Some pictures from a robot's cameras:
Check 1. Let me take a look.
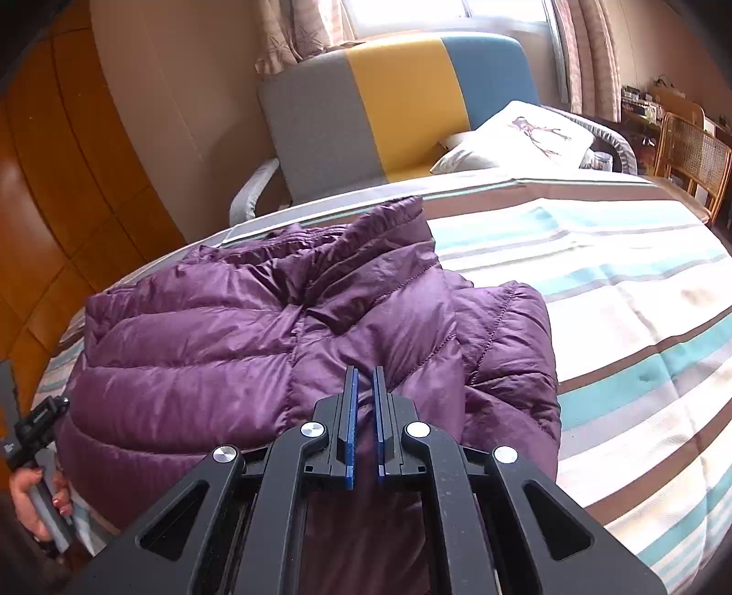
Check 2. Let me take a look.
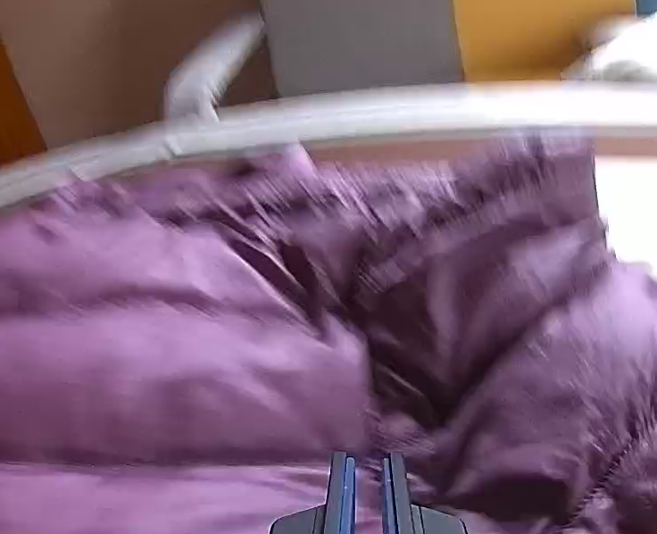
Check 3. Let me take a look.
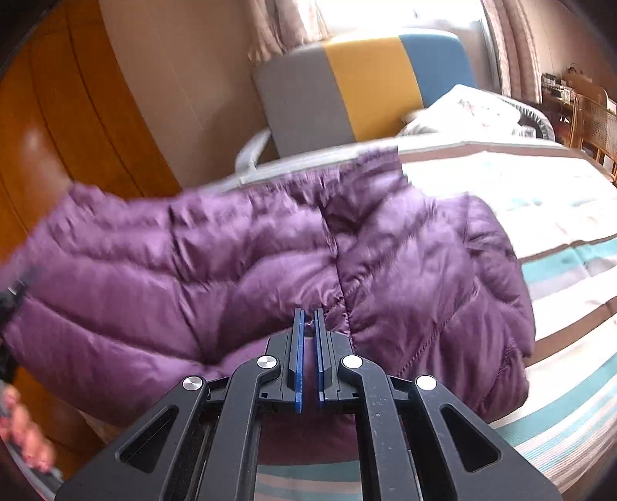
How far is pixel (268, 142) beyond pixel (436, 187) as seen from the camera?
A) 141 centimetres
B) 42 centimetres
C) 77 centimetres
C)
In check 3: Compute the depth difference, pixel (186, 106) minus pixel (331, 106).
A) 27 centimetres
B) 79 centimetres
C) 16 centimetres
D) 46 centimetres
A)
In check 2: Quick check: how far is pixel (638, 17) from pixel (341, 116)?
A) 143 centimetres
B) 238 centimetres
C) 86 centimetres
C)
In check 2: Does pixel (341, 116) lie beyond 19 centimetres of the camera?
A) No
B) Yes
B)
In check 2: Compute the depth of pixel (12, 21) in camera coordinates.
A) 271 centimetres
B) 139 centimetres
B)
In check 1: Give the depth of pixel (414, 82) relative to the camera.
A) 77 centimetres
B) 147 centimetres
A)
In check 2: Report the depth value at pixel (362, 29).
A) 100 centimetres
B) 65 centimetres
A)
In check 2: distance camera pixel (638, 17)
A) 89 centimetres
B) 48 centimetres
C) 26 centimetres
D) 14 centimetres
A)
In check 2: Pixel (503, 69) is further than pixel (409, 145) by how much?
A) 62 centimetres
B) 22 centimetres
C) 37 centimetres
A)
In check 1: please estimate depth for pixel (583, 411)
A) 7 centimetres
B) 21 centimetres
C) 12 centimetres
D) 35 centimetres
C)
